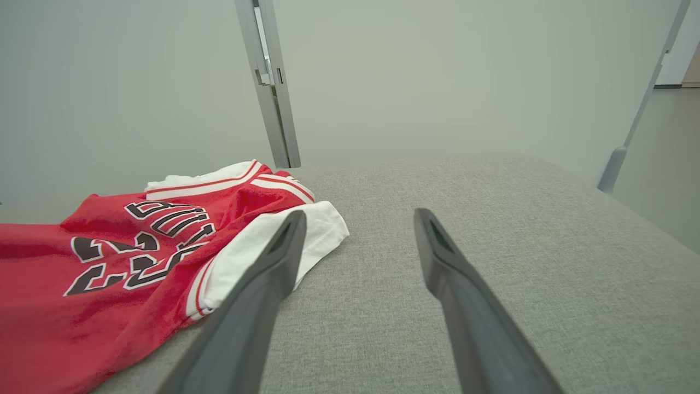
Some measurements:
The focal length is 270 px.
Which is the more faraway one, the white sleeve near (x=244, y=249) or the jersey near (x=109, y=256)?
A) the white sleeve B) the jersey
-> B
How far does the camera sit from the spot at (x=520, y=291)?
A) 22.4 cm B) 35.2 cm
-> A
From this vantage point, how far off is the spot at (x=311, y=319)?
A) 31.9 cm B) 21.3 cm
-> B
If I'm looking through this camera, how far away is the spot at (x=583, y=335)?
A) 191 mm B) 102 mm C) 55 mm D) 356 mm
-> A
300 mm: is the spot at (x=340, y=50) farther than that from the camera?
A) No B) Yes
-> B
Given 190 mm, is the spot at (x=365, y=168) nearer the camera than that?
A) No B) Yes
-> A
